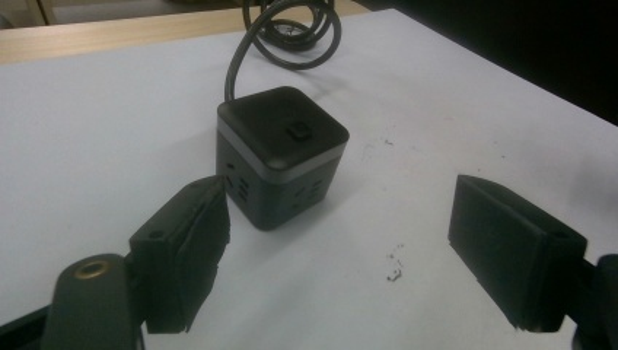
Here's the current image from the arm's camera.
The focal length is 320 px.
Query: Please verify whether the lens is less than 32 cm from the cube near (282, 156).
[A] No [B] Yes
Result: [B] Yes
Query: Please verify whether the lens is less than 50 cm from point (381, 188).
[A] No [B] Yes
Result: [B] Yes
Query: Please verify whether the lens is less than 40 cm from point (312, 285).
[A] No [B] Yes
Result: [B] Yes
